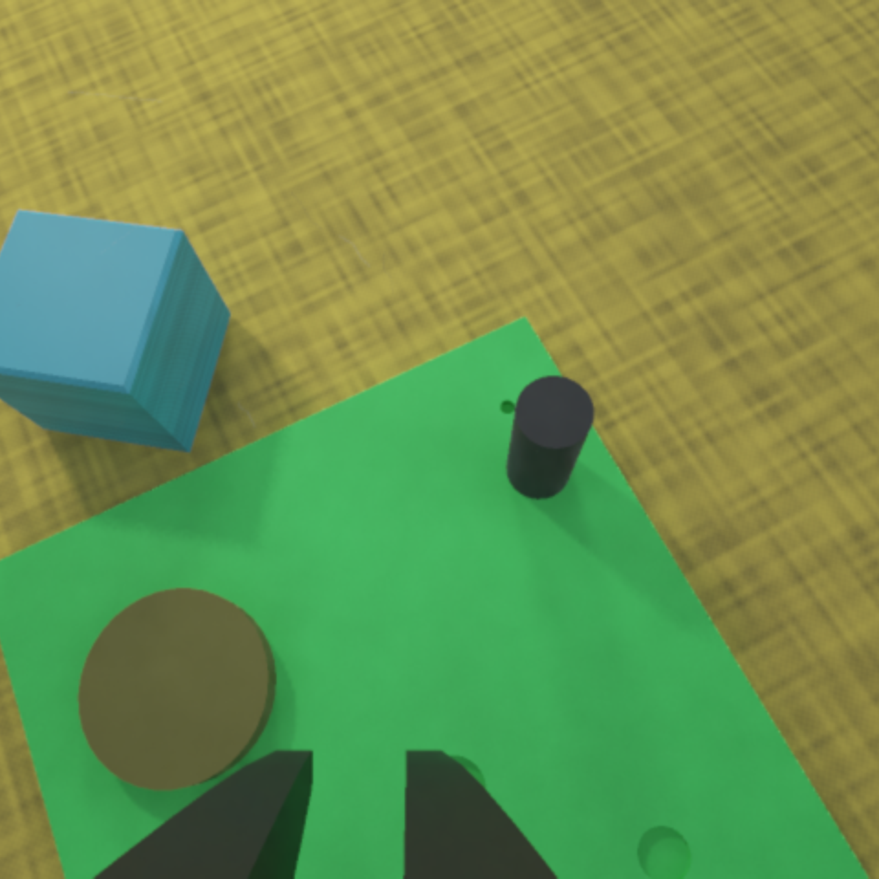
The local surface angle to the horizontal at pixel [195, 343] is 90 degrees.
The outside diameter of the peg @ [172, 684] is 5.4 cm.
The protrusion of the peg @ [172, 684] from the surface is 1.0 cm.
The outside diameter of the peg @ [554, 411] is 2.0 cm.
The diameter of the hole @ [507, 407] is 0.5 cm.
